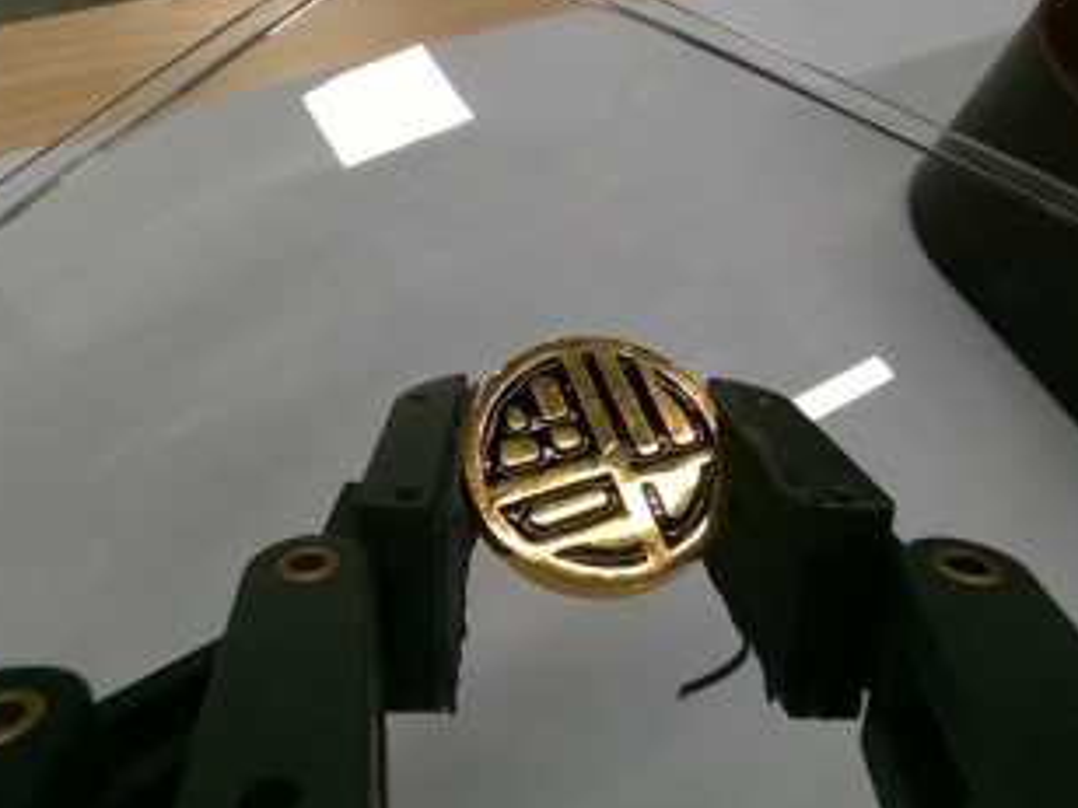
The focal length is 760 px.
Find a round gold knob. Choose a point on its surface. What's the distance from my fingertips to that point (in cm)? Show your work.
Where the fingertips would meet: at (586, 449), depth ≈ 11.4 cm
Round gold knob: at (596, 477), depth ≈ 8.1 cm
Ahead = object depth - fingertip depth = 8.1 - 11.4 = -3.3 cm
Right of the fingertips ≈ -0.2 cm
Down from the fingertips ≈ 0.1 cm
Straight-line distance = √(ahead² + right² + down²) = √((-3.3)² + (-0.2)² + 0.1²) = 3.3 cm
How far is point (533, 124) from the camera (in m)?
0.25
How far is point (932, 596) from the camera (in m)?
0.06
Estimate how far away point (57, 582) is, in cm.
16.5
